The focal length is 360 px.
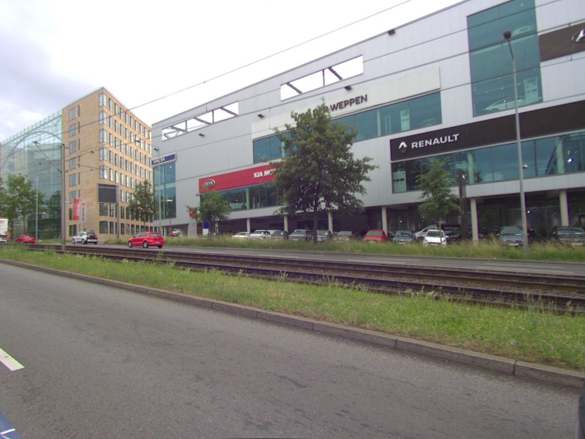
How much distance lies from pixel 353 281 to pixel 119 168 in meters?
75.0

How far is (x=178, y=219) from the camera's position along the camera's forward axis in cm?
5452

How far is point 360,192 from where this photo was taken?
30961 millimetres

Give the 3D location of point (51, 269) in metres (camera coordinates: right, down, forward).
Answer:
(-8.19, 1.64, 11.84)

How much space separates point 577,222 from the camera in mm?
35405

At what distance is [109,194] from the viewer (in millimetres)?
44845

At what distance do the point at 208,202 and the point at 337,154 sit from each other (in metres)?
14.8

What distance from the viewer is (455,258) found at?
2212 cm

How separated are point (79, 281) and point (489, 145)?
31768 mm

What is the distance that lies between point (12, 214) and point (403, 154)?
214 ft

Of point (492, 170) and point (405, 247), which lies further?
point (492, 170)

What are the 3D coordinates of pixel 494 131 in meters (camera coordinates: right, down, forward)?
(16.46, -6.98, 30.96)

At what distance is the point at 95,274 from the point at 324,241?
66.8ft

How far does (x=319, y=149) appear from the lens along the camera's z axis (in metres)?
26.7

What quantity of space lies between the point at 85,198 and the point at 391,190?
200 feet

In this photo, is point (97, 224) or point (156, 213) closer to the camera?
point (156, 213)

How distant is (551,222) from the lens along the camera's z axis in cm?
3658

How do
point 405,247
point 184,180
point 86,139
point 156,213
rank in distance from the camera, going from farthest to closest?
point 86,139
point 184,180
point 156,213
point 405,247

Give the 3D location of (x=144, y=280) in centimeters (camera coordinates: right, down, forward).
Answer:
(-364, 144, 875)

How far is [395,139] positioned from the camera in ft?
117

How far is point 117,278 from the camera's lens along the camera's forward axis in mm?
9245

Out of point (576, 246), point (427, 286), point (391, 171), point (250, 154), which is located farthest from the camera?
point (250, 154)

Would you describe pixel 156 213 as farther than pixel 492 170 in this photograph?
Yes
